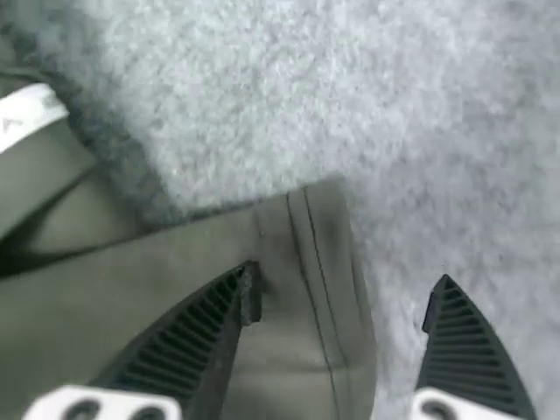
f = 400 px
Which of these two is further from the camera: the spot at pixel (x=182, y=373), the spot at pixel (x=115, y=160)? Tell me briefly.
Probably the spot at pixel (x=115, y=160).
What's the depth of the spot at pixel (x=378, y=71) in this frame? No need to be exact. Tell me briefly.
About 13 centimeters from the camera.
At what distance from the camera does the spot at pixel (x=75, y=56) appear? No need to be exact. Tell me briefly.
Roughly 13 centimeters.
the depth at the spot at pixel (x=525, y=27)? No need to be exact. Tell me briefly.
It's roughly 12 centimeters from the lens.
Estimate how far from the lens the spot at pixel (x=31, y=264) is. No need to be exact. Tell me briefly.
Roughly 14 centimeters.
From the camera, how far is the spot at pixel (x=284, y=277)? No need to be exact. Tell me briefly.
Roughly 14 centimeters.
